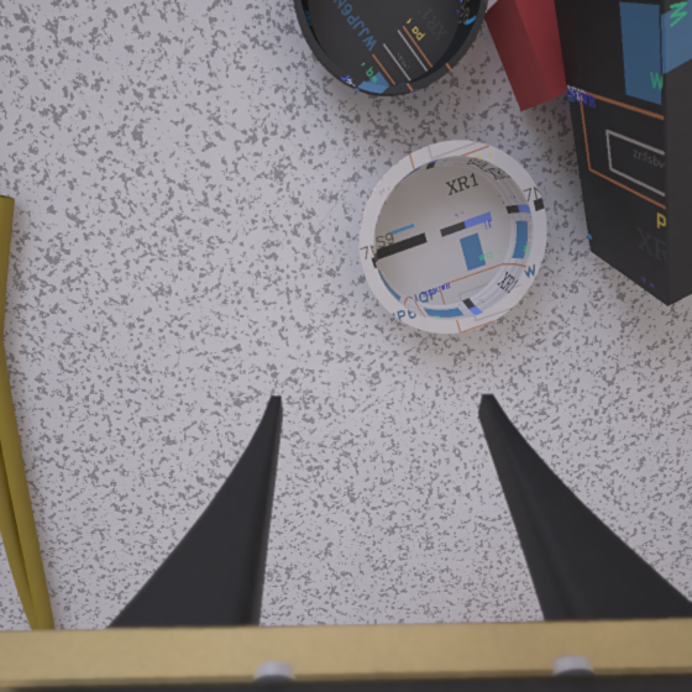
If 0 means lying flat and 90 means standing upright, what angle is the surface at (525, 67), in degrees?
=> 90
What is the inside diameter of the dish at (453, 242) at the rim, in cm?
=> 5.8
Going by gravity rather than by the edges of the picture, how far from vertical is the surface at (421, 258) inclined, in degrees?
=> 90
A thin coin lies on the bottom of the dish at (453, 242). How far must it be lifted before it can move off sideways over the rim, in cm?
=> 1.5
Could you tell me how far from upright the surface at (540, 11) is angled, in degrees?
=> 90
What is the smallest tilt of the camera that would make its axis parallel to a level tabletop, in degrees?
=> 72
